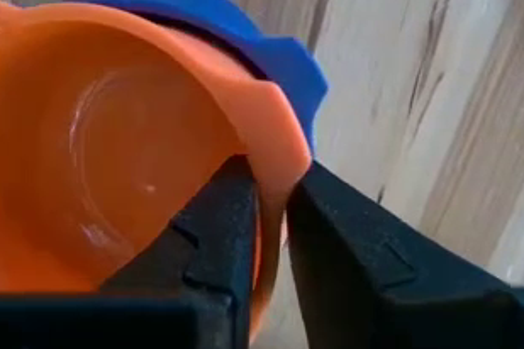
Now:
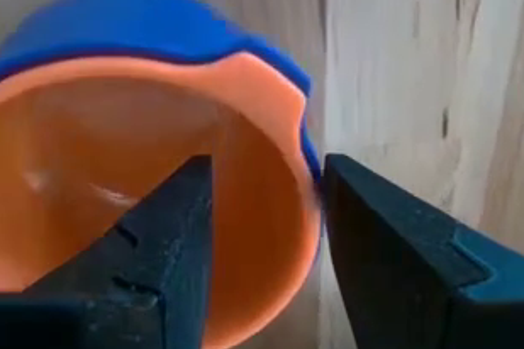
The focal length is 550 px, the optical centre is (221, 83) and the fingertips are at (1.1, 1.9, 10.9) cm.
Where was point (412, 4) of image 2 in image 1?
[377, 92]
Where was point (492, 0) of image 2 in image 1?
[438, 107]
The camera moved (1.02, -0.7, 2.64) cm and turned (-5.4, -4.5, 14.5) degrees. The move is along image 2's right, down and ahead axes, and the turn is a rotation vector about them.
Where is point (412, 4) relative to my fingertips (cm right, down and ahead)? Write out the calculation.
Match in image 1: (377, 92)
Lens distortion: small
Corrected for the turn = (377, 92) rotated by (5.4, 4.5, -14.5) degrees = (416, -6)
Disparity in y = -6 - 4 = -10 px
Pixels from centre = -6 - 83 = -89 px
Depth = (focal length * move down - pixels from centre * move ahead) / disparity = (550 * (-0.7) - (-89) * 2.64) / (-10) = (-385 - (-234.96)) / (-10) = -150.04 / (-10) = 15.0 cm
Right of the camera = (x - centre x) * depth / focal length = (412 - 221) * 15.0 / 550 = 5.2 cm
Down from the camera = (y - centre y) * depth / focal length = (4 - 83) * 15.0 / 550 = -2.2 cm
Offset = (right, down, depth) - fingertips = (5.2, -2.2, 15.0) - (1.1, 1.9, 10.9) = (4.1, -4.1, 4.1) cm
If I closed now, would that point be between the fingertips? no
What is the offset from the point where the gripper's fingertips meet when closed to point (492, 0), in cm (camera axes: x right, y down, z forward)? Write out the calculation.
Match in image 1: (438, 107)
Lens distortion: small, but the point shifts too little to triangulate reliably
Depth ~ 15.3 cm
Right of the camera = (x - centre x) * depth / focal length = (492 - 221) * 15.3 / 550 = 7.5 cm
Down from the camera = (y - centre y) * depth / focal length = (0 - 83) * 15.3 / 550 = -2.3 cm
Offset = (right, down, depth) - fingertips = (7.5, -2.3, 15.3) - (1.1, 1.9, 10.9) = (6.4, -4.2, 4.4) cm
If I closed now, would that point be between the fingertips? no
